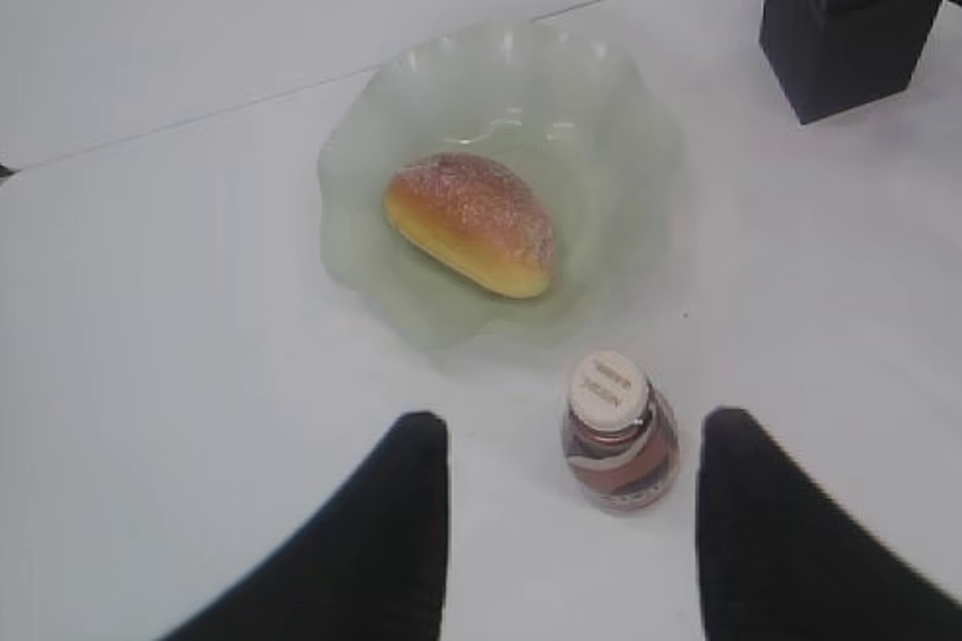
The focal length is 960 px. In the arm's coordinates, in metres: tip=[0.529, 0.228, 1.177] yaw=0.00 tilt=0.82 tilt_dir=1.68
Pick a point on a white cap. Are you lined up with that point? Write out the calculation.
White cap: at (606, 384)
Where the gripper would land if it went straight down: (646, 638)
Offset right in the image ≈ -0.009 m
Offset up in the image ≈ 0.086 m
Image right, in the arm's axes = (cos(yaw), sin(yaw)) = (cos(0.00), sin(0.00)) = (1.000, 0.000)
Image up, in the arm's axes = (-sin(yaw), cos(yaw)) = (0.000, 1.000)
Move = offset right * image right + offset up * image up = -0.009 * (1.000, 0.000) + 0.086 * (0.000, 1.000) = (-0.009, 0.086) m
Target = tip + move = (0.529, 0.228) + (-0.009, 0.086) = (0.520, 0.314) m
Length of the move = sqrt((-0.009)^2 + 0.086^2) = 0.086 m
Lined up (within 0.02 m)? 0.086 >= 0.02, so no
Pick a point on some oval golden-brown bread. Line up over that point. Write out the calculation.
Oval golden-brown bread: at (460, 205)
Where the gripper would land if it went straight down: (646, 638)
Offset right in the image ≈ -0.096 m
Offset up in the image ≈ 0.220 m
Image right, in the arm's axes = (cos(yaw), sin(yaw)) = (cos(0.00), sin(0.00)) = (1.000, 0.000)
Image up, in the arm's axes = (-sin(yaw), cos(yaw)) = (0.000, 1.000)
Move = offset right * image right + offset up * image up = -0.096 * (1.000, 0.000) + 0.220 * (0.000, 1.000) = (-0.096, 0.220) m
Target = tip + move = (0.529, 0.228) + (-0.096, 0.220) = (0.433, 0.448) m
Length of the move = sqrt((-0.096)^2 + 0.220^2) = 0.240 m
Already lined up (within 0.02 m)? 0.240 >= 0.02, so no
